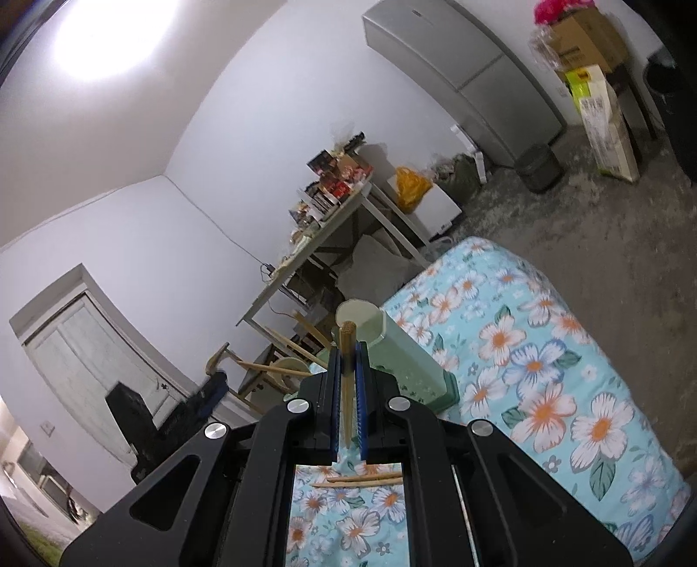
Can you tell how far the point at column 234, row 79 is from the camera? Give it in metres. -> 2.002 m
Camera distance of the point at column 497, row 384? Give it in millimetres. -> 255 mm
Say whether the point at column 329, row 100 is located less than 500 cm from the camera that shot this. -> Yes
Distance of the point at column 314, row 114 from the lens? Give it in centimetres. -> 212.3 cm
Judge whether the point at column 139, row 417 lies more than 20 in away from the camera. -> No
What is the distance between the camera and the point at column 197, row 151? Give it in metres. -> 2.440 m
